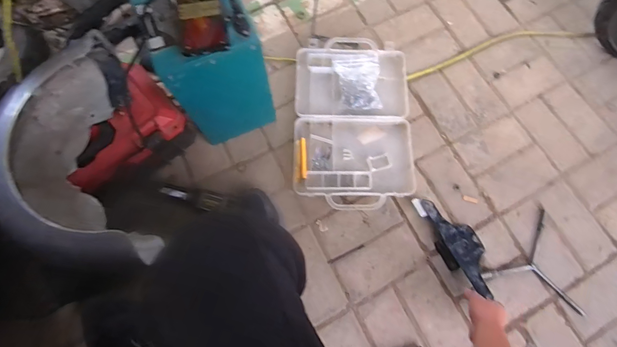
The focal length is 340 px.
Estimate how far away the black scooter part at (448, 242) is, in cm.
75.3
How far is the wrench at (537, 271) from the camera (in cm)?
75.0
